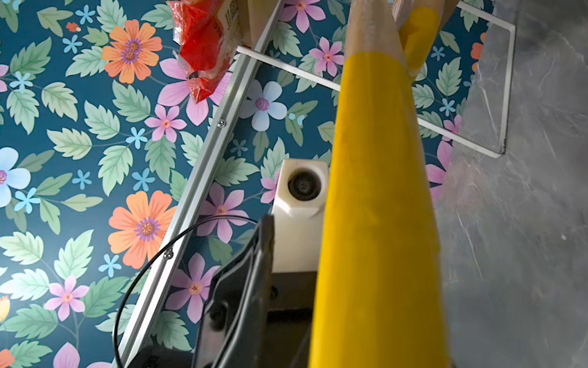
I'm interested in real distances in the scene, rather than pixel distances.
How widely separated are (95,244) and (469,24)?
2.534ft

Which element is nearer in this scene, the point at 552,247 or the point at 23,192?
the point at 552,247

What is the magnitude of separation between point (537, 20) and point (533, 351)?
0.365 meters

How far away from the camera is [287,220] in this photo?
0.752 ft

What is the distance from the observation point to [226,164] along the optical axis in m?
0.653

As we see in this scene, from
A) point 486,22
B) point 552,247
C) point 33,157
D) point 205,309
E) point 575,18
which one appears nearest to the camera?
point 205,309

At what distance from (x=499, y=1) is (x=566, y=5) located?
0.764 ft

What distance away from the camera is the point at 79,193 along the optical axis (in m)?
0.669

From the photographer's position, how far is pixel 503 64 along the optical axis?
0.434 metres

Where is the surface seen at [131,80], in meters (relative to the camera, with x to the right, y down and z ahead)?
(-0.272, -0.174, 0.655)

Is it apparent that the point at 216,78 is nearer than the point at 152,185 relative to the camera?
Yes

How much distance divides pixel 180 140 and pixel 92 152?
0.139m

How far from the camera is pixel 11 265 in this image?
0.678 meters

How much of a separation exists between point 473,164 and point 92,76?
64.6 centimetres

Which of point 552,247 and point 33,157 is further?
point 33,157

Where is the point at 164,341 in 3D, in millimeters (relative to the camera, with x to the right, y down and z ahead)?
(-200, 235, 673)

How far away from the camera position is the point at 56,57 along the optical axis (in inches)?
26.05

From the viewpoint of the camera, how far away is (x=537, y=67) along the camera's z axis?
0.346 metres

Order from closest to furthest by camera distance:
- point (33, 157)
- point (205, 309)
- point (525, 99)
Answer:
1. point (205, 309)
2. point (525, 99)
3. point (33, 157)

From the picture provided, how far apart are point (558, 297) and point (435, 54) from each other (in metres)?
0.498

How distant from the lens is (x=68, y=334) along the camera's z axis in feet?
2.221

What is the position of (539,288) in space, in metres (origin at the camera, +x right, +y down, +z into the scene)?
(0.209, 0.085, 0.270)

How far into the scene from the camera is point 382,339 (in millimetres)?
58
